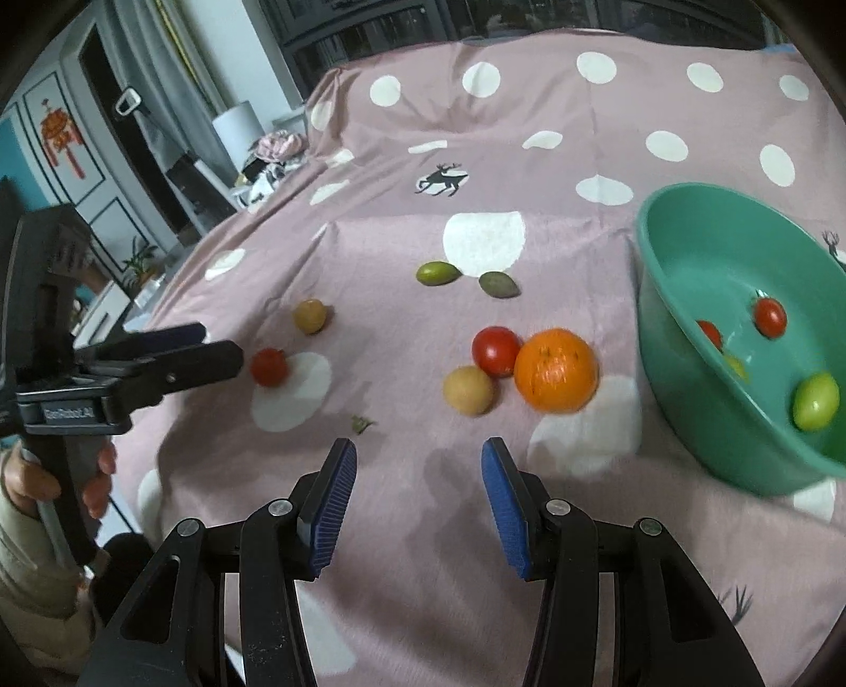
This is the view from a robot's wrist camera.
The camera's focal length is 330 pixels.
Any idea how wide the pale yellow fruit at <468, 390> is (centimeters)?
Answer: Somewhere near 2.9 cm.
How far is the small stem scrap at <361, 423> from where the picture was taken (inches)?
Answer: Around 7.7 in.
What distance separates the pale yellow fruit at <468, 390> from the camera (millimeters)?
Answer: 168 mm, roughly.
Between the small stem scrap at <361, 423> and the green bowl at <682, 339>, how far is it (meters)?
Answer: It comes to 0.176 m.
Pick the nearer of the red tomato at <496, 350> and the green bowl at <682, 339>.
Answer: the green bowl
